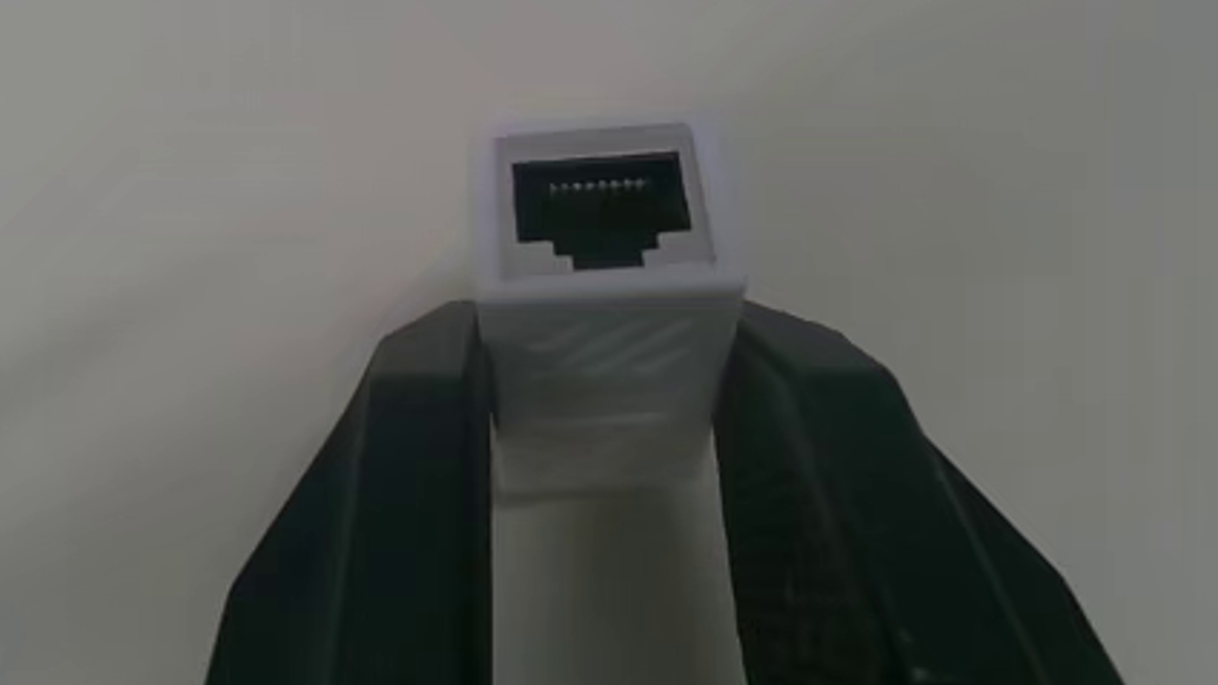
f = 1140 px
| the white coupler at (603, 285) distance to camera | 8 cm |
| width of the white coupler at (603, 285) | 2 cm |
